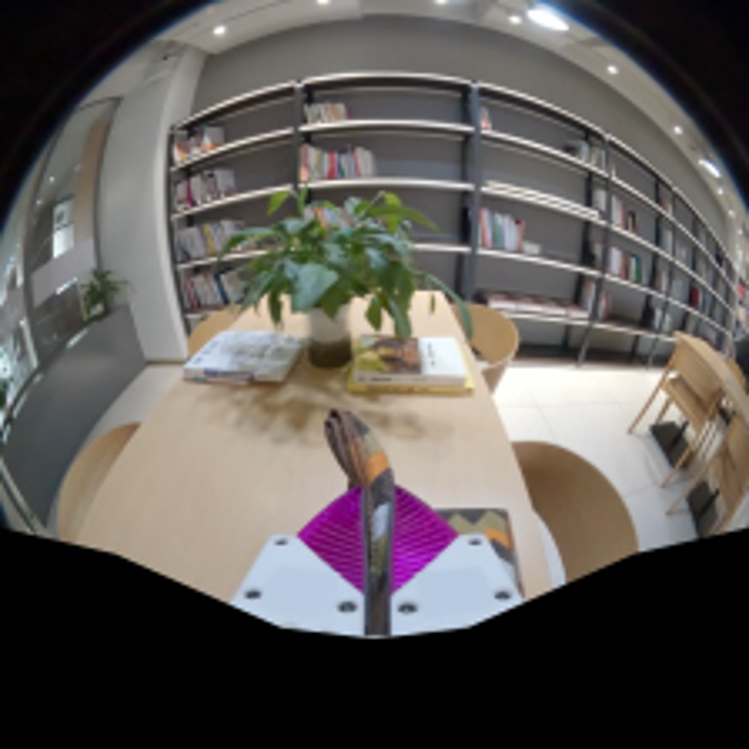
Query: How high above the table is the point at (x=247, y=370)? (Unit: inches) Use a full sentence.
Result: Measured up from the table, the point at (x=247, y=370) is at 1.3 inches.
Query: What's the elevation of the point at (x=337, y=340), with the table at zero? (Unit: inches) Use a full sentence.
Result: The point at (x=337, y=340) is 2.4 inches above the table.
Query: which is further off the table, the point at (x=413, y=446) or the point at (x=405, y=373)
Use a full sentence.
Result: Of the point at (x=413, y=446) and the point at (x=405, y=373), the point at (x=405, y=373) is higher.
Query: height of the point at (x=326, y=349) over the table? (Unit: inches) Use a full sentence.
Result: The point at (x=326, y=349) is 1.7 inches above the table.
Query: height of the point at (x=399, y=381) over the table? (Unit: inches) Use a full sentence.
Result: Relative to the table, the height of the point at (x=399, y=381) is 1.0 inches.
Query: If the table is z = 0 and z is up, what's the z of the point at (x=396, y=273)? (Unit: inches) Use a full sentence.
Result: Measured up from the table, the point at (x=396, y=273) is at 9.0 inches.
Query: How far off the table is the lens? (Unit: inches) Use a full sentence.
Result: The lens's height over the table is 12.6 inches.
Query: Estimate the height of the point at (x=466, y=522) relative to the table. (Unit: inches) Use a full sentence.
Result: Relative to the table, the height of the point at (x=466, y=522) is 0.6 inches.
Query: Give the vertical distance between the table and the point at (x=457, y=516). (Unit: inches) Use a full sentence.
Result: Measured up from the table, the point at (x=457, y=516) is at 0.6 inches.
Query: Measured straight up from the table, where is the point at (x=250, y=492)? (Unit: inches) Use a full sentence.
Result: Relative to the table, the height of the point at (x=250, y=492) is 0.0 inches.
